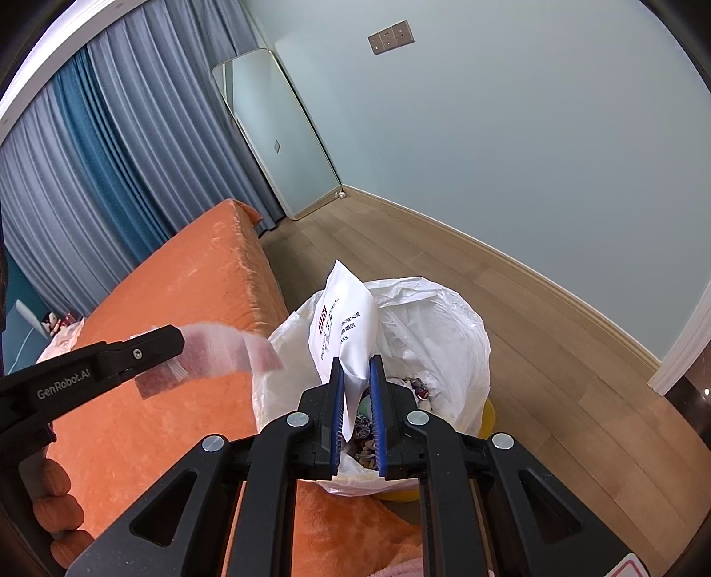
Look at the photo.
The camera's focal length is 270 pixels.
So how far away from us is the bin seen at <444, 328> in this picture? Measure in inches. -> 13in.
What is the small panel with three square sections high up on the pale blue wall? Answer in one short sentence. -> It looks like a set of wall switches or sockets.
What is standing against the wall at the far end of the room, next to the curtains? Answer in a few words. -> A tall mirror
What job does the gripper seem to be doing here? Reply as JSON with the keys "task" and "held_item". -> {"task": "putting trash into a lined bin", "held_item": "white packet with printed text"}
